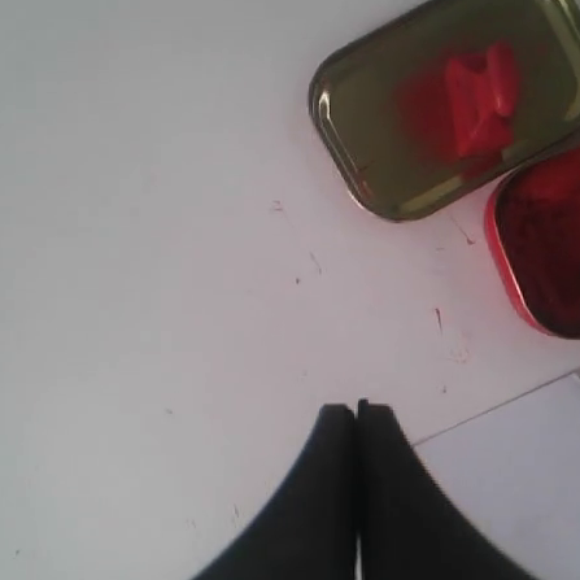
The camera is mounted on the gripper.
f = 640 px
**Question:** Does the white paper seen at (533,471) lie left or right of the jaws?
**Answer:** Right

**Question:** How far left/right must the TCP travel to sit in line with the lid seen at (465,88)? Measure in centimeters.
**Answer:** Right: 5.2 cm

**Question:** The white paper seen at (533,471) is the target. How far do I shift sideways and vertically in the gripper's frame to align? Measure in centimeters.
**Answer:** Right: 8.7 cm, down: 11.9 cm

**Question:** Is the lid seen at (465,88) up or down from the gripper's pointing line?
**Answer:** Up

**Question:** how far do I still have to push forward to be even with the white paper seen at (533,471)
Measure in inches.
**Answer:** 6.0 in

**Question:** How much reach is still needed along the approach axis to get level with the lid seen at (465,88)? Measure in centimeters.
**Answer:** 19.9 cm

